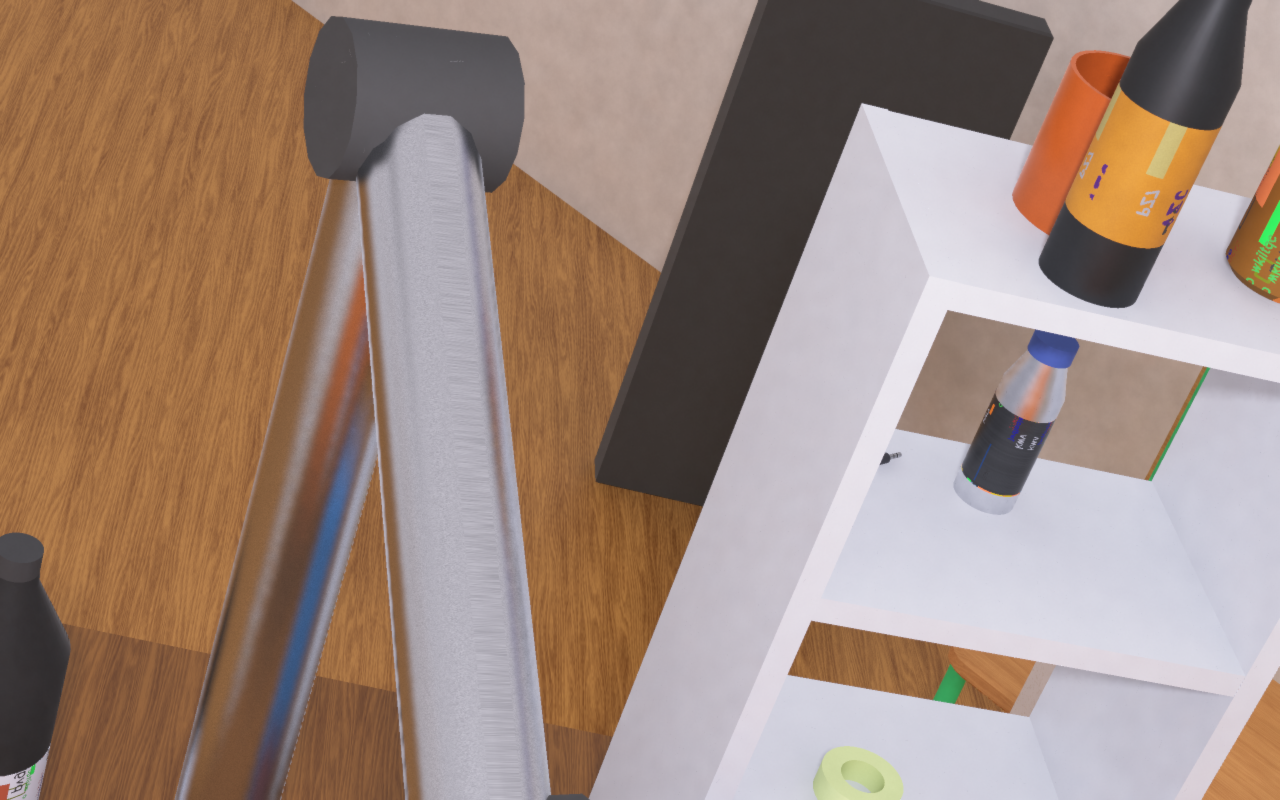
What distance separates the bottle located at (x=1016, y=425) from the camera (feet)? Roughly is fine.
Somewhere near 5 ft.
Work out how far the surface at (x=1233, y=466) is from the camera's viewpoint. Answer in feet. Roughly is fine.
It's about 5 ft away.
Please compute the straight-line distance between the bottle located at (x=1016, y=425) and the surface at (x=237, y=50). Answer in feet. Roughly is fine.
The distance is about 12 ft.
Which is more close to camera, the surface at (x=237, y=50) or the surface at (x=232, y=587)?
The surface at (x=232, y=587) is nearer.
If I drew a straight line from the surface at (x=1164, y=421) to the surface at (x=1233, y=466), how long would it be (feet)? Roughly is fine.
Around 8 ft, point to point.
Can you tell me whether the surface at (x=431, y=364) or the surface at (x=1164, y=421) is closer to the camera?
It looks like the surface at (x=431, y=364) is nearer.
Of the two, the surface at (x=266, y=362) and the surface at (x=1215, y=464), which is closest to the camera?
Should be the surface at (x=1215, y=464).
